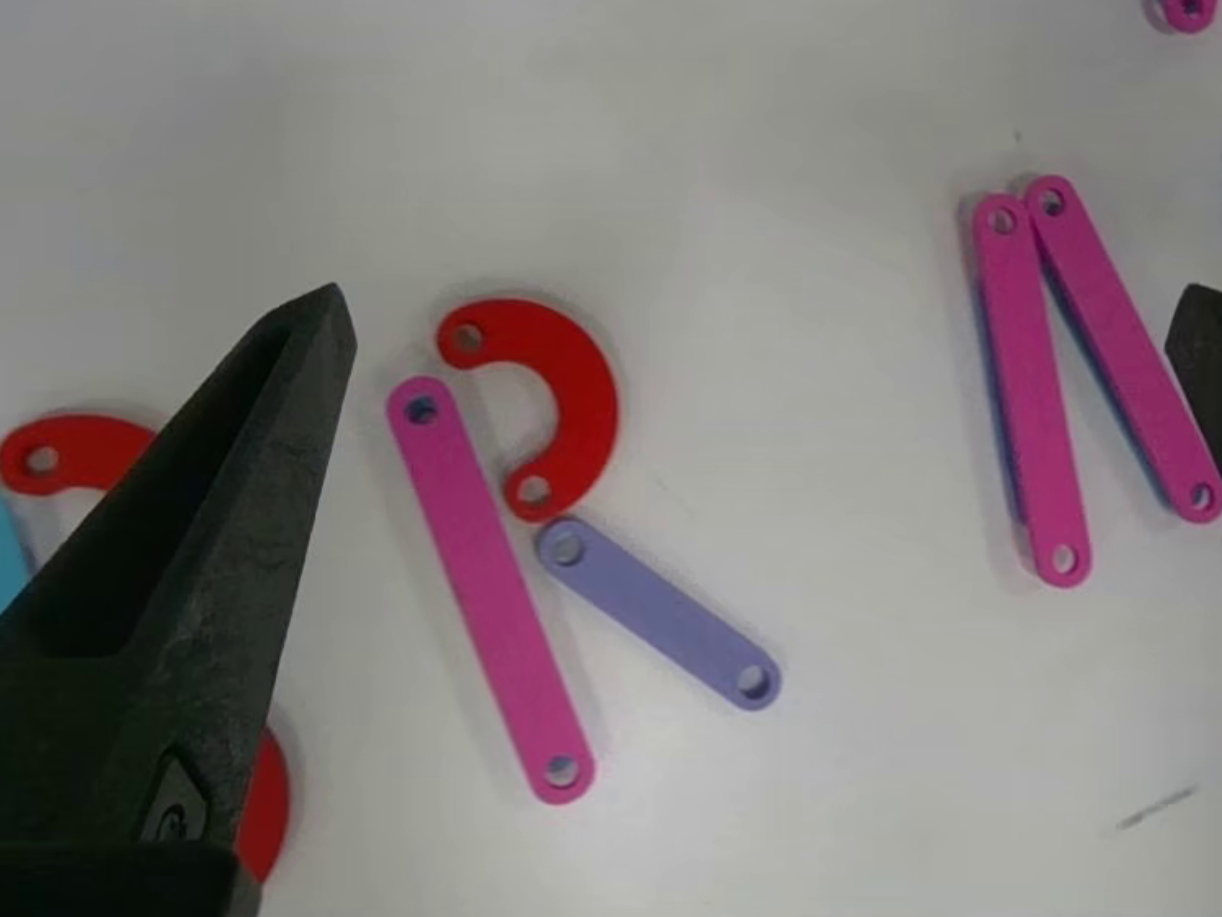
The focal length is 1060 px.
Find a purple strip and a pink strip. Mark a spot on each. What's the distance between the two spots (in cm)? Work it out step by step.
Purple strip: pixel (660, 610), depth ≈ 31.9 cm
Pink strip: pixel (489, 590), depth ≈ 30.6 cm
Difference in the image plane ≈ 5.0 cm
Depth difference = 31.9 - 30.6 = 1.3 cm
Total distance = √(difference in the image plane² + depth difference²) = √(5.0² + 1.3²) = 5.2 cm
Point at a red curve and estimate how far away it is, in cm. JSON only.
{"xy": [587, 404], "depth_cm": 32.0}
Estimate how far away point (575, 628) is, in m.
0.319
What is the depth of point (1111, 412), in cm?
36.2
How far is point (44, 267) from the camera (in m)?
0.299
